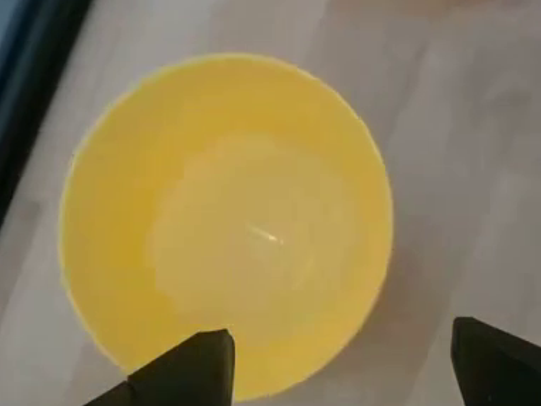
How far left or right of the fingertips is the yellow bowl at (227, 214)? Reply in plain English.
About 4.1 centimeters to the left.
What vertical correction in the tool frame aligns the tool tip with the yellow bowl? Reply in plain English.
0.3 centimeters up.
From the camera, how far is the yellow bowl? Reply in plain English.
That's 20.3 centimeters.
